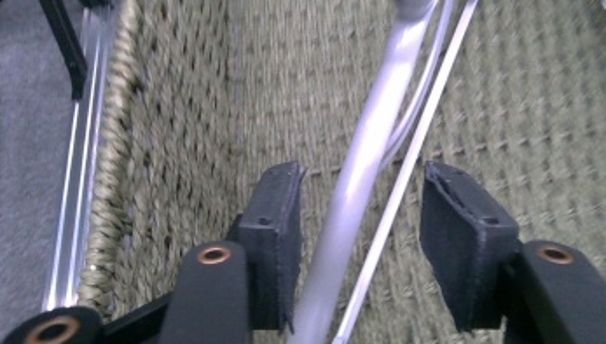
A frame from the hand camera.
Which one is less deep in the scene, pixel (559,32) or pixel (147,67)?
pixel (147,67)

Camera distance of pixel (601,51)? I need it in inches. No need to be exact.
approx. 9 inches

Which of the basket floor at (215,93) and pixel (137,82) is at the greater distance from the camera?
the basket floor at (215,93)

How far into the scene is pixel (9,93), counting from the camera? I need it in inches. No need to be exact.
approx. 42 inches

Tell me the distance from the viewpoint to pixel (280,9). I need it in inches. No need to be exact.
approx. 11 inches

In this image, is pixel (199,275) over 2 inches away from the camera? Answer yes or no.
yes

